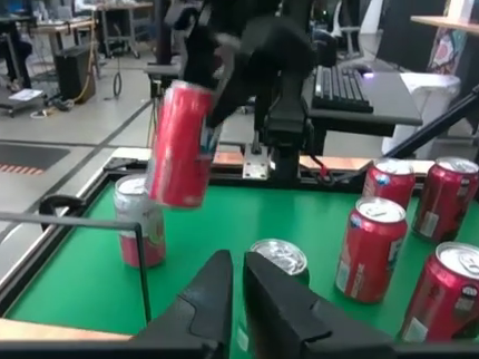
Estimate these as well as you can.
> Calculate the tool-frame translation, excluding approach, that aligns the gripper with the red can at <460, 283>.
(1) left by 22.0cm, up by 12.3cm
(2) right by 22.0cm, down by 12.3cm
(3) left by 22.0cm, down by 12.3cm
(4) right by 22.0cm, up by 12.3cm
2
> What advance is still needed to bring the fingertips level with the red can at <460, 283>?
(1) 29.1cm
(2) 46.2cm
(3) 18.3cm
3
